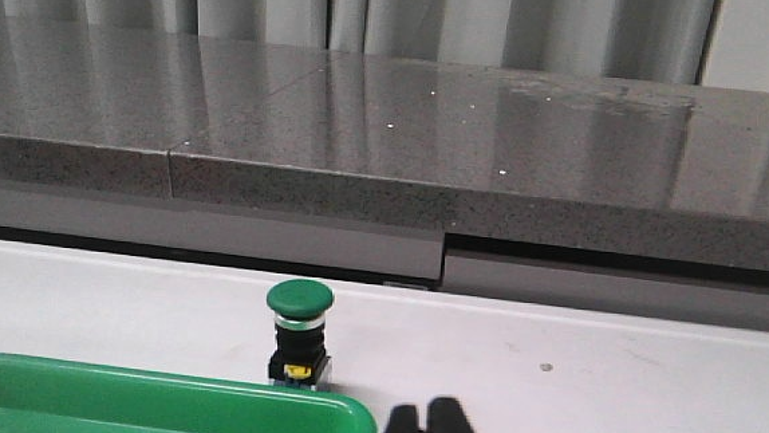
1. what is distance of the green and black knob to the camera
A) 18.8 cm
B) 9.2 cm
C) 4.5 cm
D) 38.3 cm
D) 38.3 cm
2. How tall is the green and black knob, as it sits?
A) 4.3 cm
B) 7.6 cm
B) 7.6 cm
